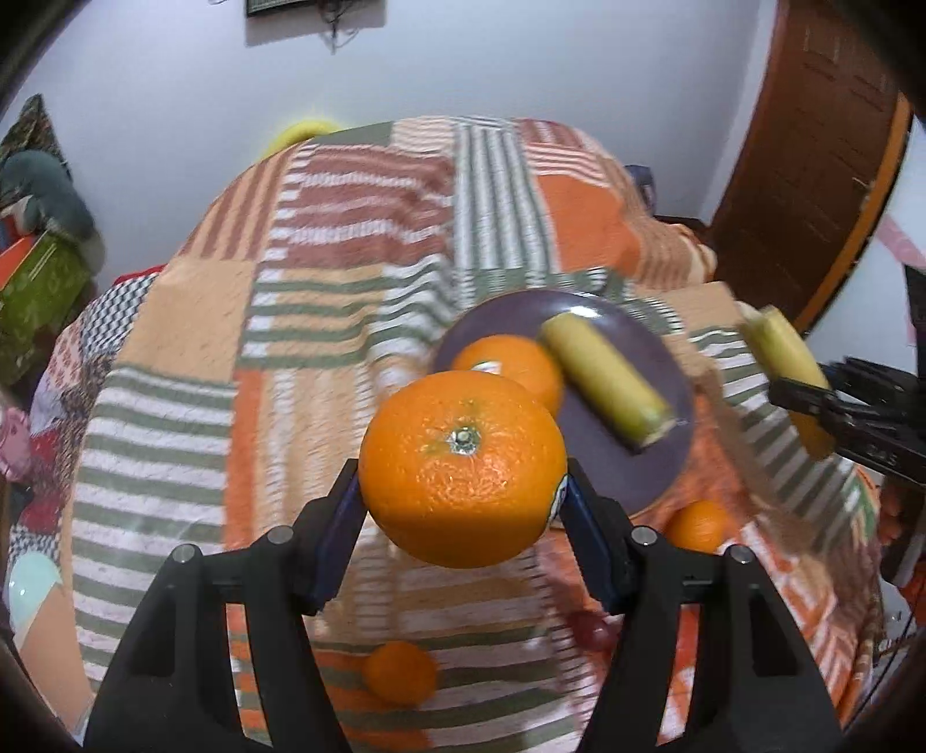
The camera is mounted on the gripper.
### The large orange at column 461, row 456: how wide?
57 mm

